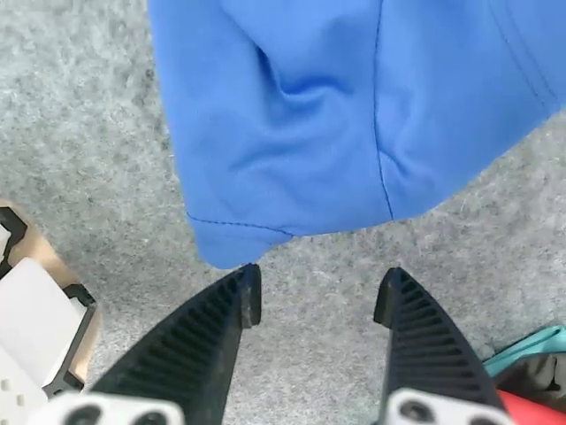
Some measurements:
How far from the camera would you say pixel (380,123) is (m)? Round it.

0.18 meters.

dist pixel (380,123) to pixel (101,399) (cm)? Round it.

15 centimeters.

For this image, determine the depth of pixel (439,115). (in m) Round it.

0.18 meters.

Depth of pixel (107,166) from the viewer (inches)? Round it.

8 inches.

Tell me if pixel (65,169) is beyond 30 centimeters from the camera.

No.

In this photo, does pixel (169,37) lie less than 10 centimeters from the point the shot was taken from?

No.

